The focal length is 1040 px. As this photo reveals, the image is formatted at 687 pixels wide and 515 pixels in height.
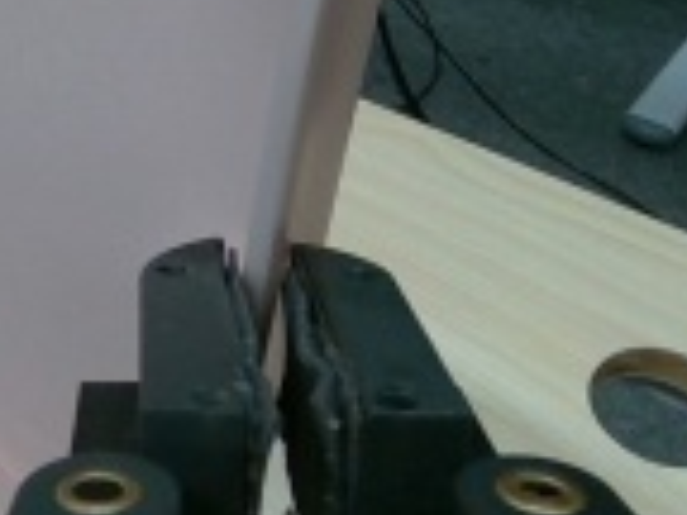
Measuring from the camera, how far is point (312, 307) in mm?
96

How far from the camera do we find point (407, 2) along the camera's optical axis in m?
1.63

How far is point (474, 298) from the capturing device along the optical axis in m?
0.41

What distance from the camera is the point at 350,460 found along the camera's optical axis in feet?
0.25

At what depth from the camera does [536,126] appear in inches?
57.11

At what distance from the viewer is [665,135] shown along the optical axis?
141.8 centimetres

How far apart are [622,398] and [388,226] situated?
0.11m

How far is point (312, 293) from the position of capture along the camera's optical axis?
97 millimetres

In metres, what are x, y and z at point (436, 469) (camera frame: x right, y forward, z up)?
(0.006, 0.078, -0.016)

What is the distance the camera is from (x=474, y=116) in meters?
1.46

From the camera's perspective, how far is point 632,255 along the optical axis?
425 mm

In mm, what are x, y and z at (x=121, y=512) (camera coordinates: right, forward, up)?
(-15, 66, -17)

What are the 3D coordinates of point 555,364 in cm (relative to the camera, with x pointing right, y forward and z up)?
(7.3, 38.5, -3.8)
